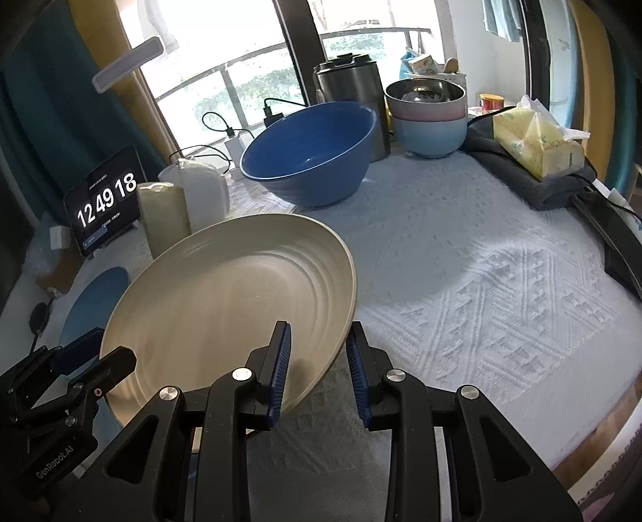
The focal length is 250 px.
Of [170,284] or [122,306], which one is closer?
[122,306]

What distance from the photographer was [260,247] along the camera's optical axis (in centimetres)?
20.1

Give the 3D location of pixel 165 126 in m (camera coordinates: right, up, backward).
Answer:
(-0.343, 0.299, -0.408)

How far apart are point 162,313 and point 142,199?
146mm

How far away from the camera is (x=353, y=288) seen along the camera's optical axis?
0.417ft

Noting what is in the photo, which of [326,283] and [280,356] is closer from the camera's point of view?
[280,356]

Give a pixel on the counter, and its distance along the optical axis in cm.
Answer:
[481, 281], 16.9 cm

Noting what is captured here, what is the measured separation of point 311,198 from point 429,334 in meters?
0.176

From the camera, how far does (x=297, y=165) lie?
0.325 metres

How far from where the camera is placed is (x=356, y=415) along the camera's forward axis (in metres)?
0.133

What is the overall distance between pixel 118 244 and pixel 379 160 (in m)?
0.538

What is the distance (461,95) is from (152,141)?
23.13 inches

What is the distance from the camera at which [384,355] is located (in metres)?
0.095

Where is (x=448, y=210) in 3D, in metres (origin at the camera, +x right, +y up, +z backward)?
(0.137, 0.054, -0.236)

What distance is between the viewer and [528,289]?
0.489 ft

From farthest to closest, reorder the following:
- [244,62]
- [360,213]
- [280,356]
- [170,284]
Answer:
[244,62]
[360,213]
[170,284]
[280,356]

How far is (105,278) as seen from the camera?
0.947 feet

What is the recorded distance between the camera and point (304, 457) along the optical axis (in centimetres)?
11.9
